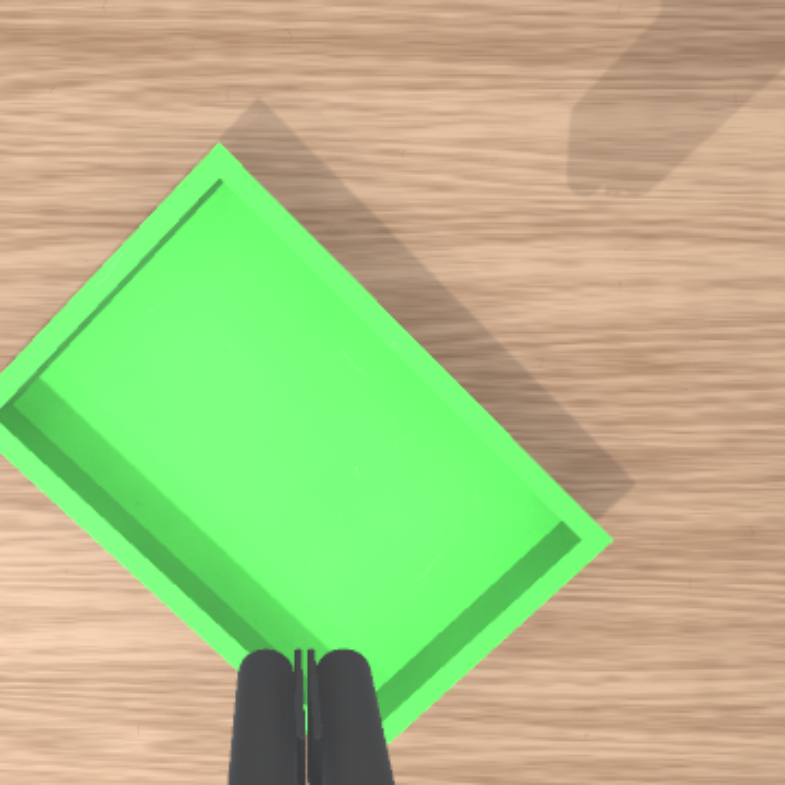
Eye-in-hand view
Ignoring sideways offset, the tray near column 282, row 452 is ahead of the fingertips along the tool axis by 14.6 cm.
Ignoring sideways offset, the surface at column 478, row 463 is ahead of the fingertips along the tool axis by 14.5 cm.
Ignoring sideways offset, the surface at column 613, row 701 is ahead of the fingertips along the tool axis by 14.6 cm.
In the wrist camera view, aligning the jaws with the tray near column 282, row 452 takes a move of 0.3 cm left and 0.5 cm up.
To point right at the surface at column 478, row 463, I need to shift 6.0 cm right and 0.2 cm up.
